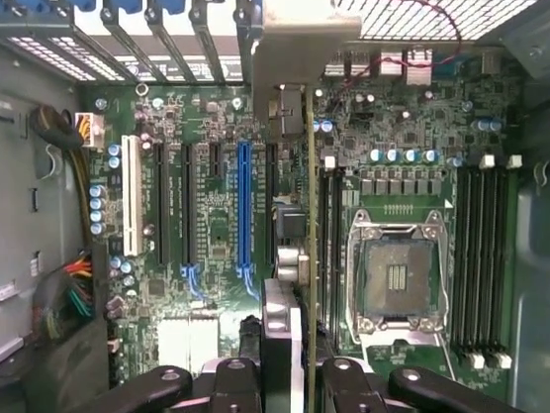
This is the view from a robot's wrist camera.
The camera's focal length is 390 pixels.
Is the point at (485, 25) nearer to the camera than the point at (515, 154), or the other way round?
Answer:
point at (485, 25)
Which is closer: the point at (86, 335), the point at (132, 13)?
Answer:
point at (132, 13)
How far off is the point at (408, 57) from whoever took this picture? Report lengths in centimeters.
Answer:
26.1
Find the distance between the point at (148, 129) and the camera. Report lengths in centimeters.
Answer:
28.4
what's the real distance the point at (297, 391) to the point at (408, 57)
Report lengths in centimeters.
Answer:
22.7
